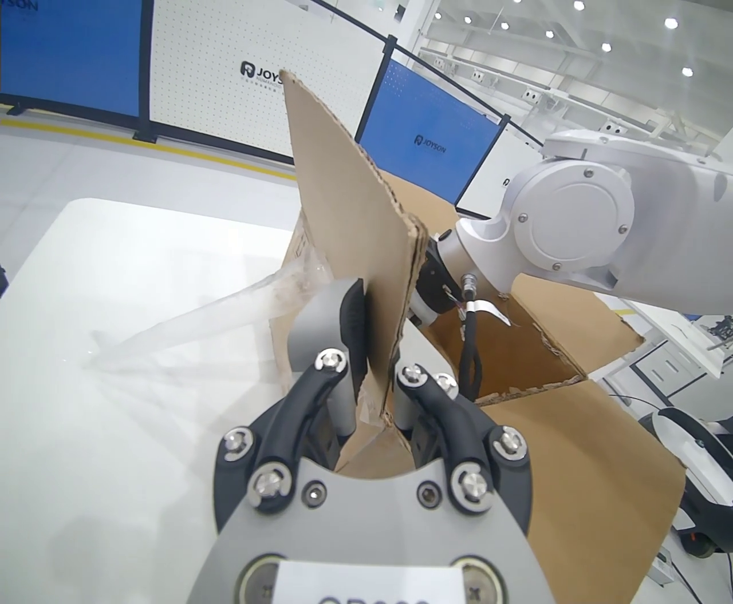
Input: Distance from the spot at (598, 108) to the spot at (516, 51) (m)? Tell me briefly.
Output: About 1.64 m.
Input: Along the viewing direction, how far away is the spot at (516, 51) (m)? Tell me briefly.
Output: It's roughly 4.16 m from the lens.
Input: how far the spot at (345, 338) from the spot at (518, 159)
Measure in m. Tell me briefly.
Output: Best guess: 3.97 m.
